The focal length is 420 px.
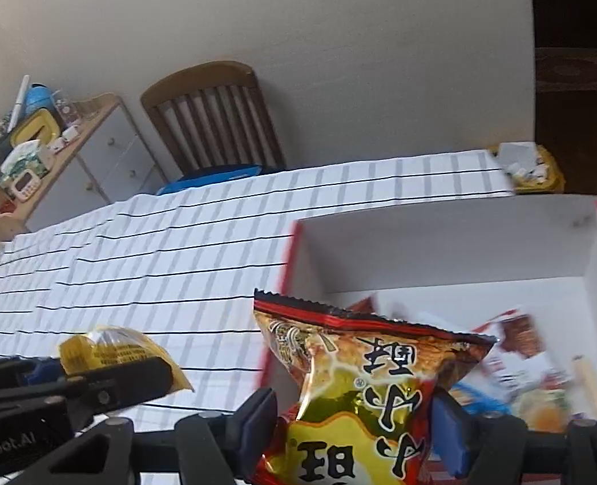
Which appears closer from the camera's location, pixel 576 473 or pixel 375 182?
pixel 576 473

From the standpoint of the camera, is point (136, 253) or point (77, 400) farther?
point (136, 253)

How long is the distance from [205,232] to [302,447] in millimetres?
512

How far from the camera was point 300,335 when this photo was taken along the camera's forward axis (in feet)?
0.442

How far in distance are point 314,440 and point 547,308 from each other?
1.080ft

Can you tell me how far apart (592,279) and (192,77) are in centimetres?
116.1

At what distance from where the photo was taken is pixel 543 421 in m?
0.251

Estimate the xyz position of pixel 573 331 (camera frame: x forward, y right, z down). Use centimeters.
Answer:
(32.1, 24.8, 7.6)

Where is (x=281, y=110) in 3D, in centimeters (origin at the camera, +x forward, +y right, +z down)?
(127.8, -5.9, -40.8)

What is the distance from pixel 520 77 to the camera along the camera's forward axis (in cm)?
106.4

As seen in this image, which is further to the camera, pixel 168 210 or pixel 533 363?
pixel 168 210

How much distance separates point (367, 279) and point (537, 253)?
0.557 feet

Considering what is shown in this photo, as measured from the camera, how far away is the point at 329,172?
604 millimetres

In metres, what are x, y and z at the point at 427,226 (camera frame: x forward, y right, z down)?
(0.360, 0.112, -0.016)

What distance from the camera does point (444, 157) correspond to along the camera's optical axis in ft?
1.811

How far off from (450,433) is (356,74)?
1.200 meters

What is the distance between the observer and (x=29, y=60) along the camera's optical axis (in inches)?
46.32

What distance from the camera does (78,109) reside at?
4.040 feet

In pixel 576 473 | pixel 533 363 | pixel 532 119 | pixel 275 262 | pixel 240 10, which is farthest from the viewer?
pixel 532 119

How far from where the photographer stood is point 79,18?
1080 mm

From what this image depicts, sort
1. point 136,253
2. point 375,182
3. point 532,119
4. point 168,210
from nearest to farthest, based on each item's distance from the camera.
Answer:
point 375,182
point 136,253
point 168,210
point 532,119

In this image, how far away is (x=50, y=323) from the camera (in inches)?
23.23

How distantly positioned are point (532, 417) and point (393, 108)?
1106 mm
